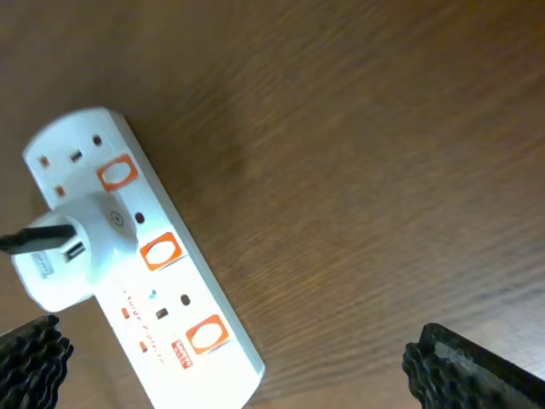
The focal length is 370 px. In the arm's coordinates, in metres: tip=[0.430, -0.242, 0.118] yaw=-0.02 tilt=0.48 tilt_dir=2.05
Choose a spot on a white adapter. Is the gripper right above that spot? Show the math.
White adapter: at (130, 261)
Where the gripper would land: (295, 260)
Gap right in the image: about -0.088 m
Gap up in the image: about 0.000 m
Image right, in the arm's axes = (cos(yaw), sin(yaw)) = (cos(-0.02), sin(-0.02)) = (1.000, -0.020)
Image up, in the arm's axes = (-sin(yaw), cos(yaw)) = (0.020, 1.000)
Move = gap right * image right + gap up * image up = -0.088 * (1.000, -0.020) + 0.000 * (0.020, 1.000) = (-0.088, 0.002) m
Target = tip + move = (0.430, -0.242) + (-0.088, 0.002) = (0.342, -0.240) m
Length of the move = sqrt((-0.088)^2 + 0.002^2) = 0.088 m
Lined up (within 0.02 m)? 0.088 >= 0.02, so no
